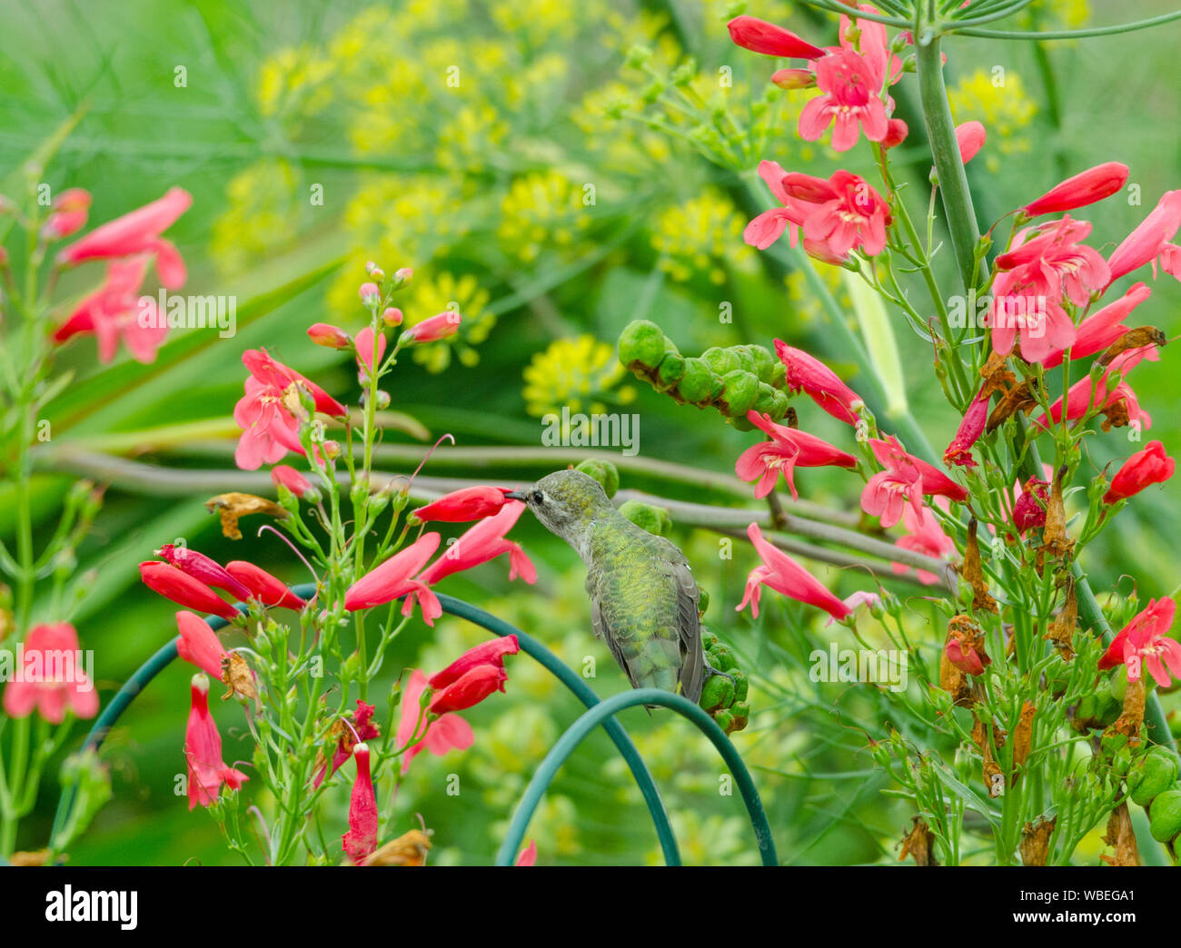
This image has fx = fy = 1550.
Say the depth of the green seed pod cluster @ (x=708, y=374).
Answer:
43.9 cm
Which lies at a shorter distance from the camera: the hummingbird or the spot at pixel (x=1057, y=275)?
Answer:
the spot at pixel (x=1057, y=275)
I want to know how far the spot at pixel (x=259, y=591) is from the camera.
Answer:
42.6 cm
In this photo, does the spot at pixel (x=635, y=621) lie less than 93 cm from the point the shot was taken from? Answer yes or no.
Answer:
yes
